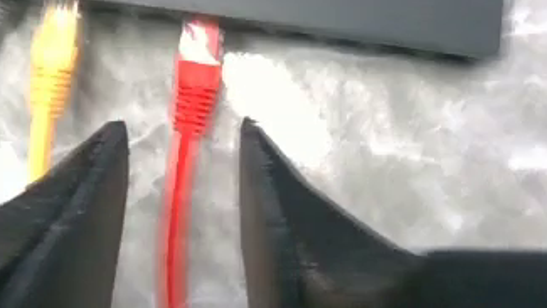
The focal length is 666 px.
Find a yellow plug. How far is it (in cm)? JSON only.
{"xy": [52, 52], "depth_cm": 20.7}
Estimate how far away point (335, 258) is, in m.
0.075
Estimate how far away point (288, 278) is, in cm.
6.4
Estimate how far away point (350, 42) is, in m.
0.221
